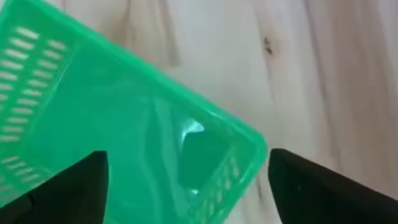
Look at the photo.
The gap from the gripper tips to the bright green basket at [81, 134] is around 12.6 cm.
